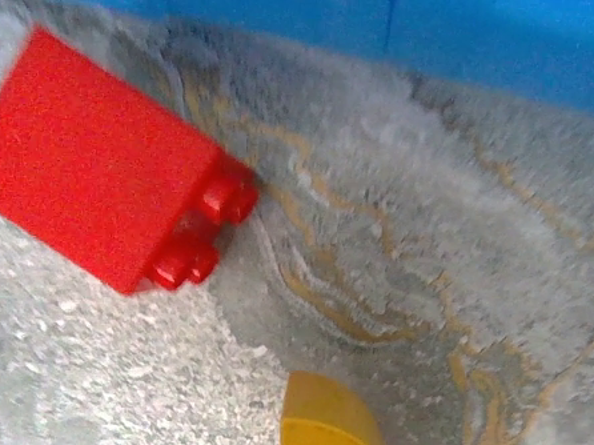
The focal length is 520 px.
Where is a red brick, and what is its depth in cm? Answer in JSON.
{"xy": [95, 179], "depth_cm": 9.0}
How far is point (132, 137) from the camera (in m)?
0.089
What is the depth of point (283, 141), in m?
0.120
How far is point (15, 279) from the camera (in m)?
0.123
